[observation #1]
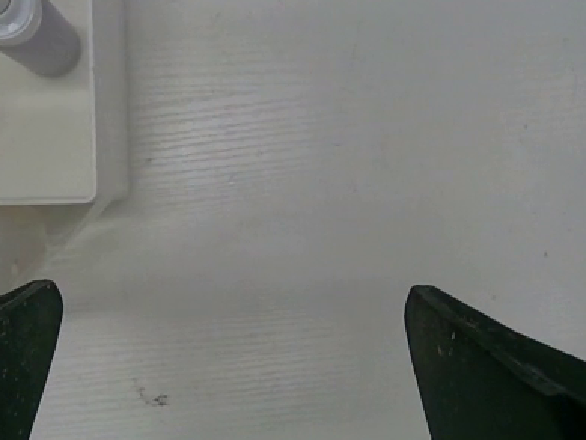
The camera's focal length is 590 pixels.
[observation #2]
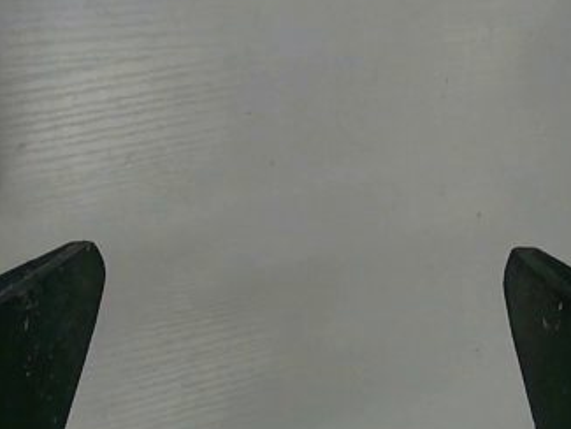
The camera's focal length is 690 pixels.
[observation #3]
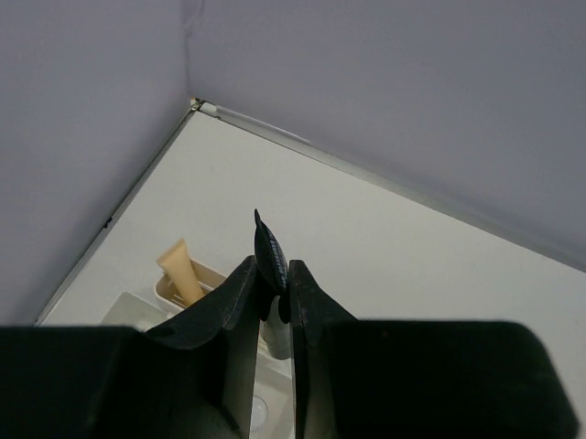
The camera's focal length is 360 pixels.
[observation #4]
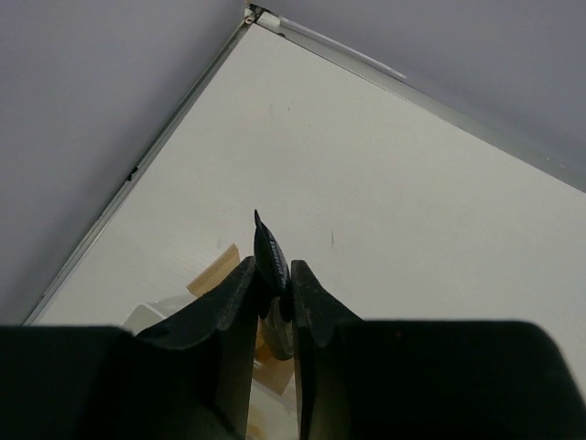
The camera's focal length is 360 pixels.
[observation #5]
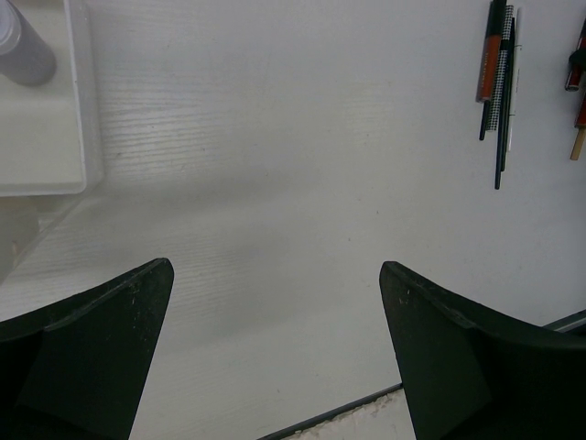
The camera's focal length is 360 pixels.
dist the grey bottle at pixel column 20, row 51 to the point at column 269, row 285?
22.6 cm
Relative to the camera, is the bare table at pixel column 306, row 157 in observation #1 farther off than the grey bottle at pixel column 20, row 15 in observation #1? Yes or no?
Yes
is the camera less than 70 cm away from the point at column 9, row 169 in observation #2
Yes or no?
Yes
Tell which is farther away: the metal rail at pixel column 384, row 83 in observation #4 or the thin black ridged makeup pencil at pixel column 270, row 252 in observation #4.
The metal rail
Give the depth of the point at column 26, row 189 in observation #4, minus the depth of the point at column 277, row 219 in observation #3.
-25.3 cm
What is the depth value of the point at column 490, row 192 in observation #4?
38.2 cm
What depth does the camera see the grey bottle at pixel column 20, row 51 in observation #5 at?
17.0 cm
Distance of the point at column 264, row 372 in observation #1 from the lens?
32.1 cm
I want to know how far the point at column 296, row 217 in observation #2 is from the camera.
33.8 cm
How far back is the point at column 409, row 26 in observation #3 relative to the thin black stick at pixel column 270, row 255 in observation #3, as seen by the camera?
26.9 cm
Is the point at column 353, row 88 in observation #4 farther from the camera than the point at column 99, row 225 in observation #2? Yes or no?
Yes
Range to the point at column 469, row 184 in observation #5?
38.6 cm
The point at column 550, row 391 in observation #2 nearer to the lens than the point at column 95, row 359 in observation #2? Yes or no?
Yes
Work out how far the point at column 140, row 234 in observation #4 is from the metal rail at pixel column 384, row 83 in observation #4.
31.4 cm
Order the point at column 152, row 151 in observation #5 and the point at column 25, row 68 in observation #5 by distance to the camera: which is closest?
The point at column 25, row 68 in observation #5
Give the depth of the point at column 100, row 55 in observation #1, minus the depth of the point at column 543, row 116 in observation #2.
-14.9 cm
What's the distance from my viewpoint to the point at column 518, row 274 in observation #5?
44.0 cm
